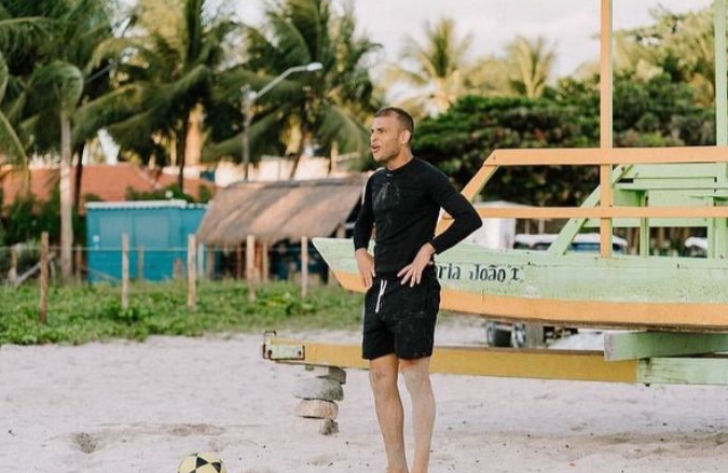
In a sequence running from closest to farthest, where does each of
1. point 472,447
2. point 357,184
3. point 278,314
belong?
point 472,447
point 278,314
point 357,184

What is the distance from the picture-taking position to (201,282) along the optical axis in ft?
85.3

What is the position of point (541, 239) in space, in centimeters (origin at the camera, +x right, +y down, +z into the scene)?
(275, 5, 2107)

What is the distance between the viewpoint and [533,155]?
7.27 meters

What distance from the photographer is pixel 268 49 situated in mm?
42348

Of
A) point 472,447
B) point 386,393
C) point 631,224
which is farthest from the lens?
point 631,224

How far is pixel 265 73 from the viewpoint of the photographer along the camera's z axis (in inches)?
1677

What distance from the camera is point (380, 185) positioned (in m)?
6.62

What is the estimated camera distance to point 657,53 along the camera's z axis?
156 feet

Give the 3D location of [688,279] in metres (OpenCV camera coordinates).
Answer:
(1.72, 0.23, 7.24)

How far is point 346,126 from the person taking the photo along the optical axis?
4191 cm

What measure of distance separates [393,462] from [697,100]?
41108mm

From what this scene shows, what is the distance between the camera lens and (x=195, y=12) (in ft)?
133

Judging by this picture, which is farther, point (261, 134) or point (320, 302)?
point (261, 134)

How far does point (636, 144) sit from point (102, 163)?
930 inches

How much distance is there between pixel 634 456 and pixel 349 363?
1791 millimetres

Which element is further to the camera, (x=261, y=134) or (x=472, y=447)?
(x=261, y=134)

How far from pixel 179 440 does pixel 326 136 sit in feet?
113

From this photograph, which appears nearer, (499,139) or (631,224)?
(631,224)

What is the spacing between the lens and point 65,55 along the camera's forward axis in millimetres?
32955

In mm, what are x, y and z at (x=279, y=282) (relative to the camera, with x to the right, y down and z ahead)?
(-1697, 936, 27425)

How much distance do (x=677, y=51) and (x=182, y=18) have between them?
1701 cm

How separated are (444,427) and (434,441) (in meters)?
0.84
